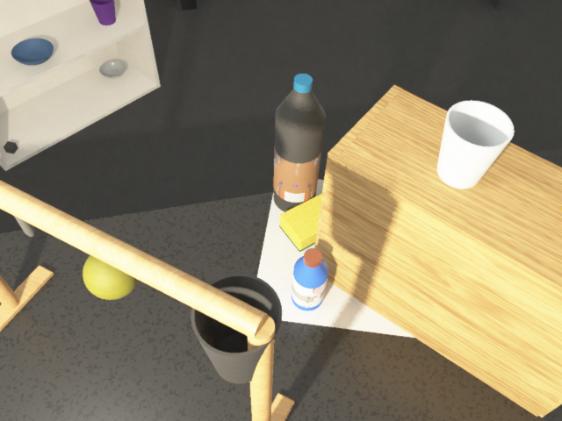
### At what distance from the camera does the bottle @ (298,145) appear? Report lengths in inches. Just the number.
36.5

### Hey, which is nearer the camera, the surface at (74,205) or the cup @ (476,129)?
cup @ (476,129)

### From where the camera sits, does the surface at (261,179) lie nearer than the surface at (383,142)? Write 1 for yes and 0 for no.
0

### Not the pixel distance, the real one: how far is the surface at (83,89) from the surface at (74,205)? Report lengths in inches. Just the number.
24.3

